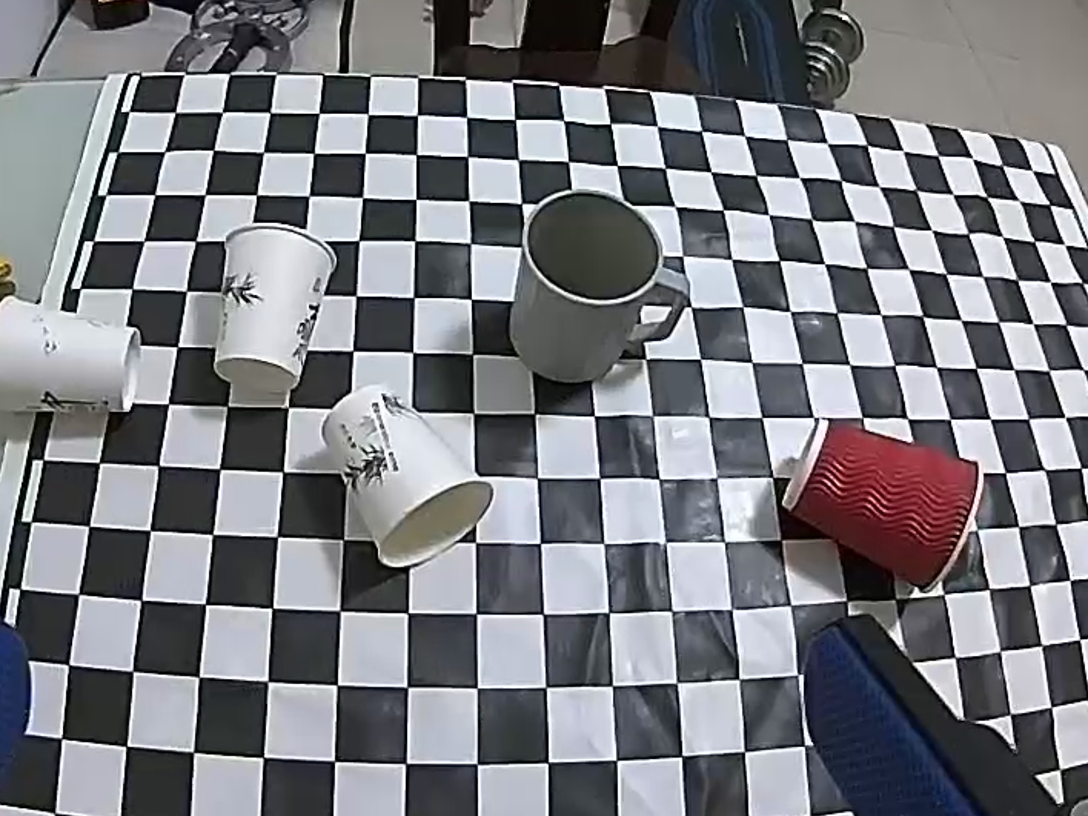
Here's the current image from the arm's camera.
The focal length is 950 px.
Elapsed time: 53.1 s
(1) Report the longest visible dimension of the white paper cup near column 406, row 475. (in mm) Number only.
Solution: 112
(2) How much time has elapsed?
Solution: The elapsed time is 53.1 s.
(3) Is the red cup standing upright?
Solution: No, the red cup is lying on its side.
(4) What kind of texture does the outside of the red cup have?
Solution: Wavy ridges
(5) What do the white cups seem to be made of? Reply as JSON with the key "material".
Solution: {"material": "paper"}
